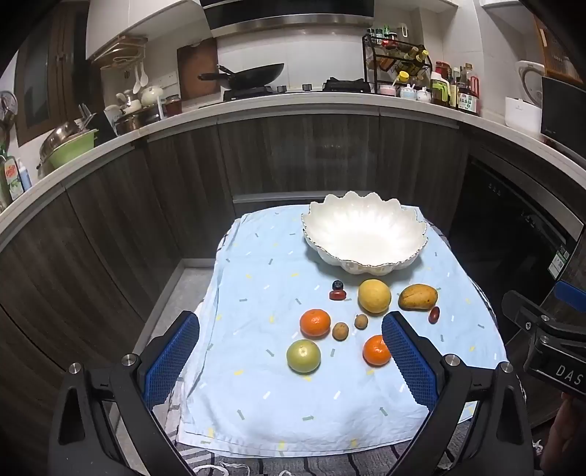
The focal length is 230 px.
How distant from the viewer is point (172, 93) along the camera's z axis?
1.020 m

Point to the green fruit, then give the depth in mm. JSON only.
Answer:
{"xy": [303, 356], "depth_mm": 272}

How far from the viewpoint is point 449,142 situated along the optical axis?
65.2cm

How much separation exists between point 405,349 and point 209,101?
1454mm

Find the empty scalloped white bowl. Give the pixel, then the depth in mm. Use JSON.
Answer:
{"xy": [366, 216], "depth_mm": 564}

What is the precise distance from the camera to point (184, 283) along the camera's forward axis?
110.8 cm

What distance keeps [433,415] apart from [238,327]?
349mm

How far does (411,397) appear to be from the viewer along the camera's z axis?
230mm

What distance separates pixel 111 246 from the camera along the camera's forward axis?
639 millimetres

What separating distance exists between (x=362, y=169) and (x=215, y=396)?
0.829 m

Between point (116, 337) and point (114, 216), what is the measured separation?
0.459 meters

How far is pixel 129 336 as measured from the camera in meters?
0.691

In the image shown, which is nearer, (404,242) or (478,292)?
(478,292)

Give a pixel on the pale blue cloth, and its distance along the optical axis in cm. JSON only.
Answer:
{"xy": [256, 403], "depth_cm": 25.2}

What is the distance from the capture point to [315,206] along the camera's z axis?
544 mm

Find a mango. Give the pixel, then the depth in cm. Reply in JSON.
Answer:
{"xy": [418, 297], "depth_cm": 33.8}

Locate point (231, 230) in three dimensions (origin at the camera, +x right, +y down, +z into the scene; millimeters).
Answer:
(-156, -52, 585)

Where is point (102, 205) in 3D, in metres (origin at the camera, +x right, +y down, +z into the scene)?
(-0.660, -0.156, 0.579)

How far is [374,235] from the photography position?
527 millimetres

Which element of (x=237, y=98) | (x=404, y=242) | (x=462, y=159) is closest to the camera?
(x=404, y=242)

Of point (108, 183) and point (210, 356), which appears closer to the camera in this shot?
point (210, 356)
